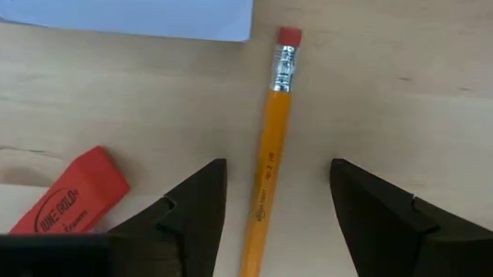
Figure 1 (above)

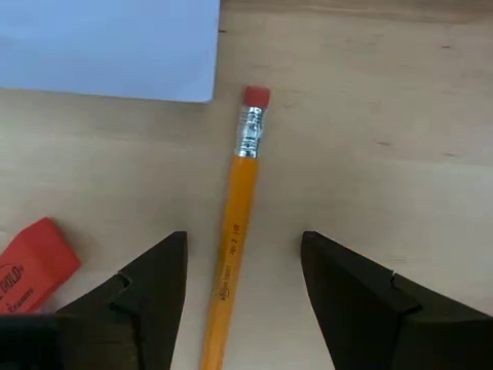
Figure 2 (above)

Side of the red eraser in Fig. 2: left.
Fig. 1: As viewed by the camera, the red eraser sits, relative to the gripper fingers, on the left.
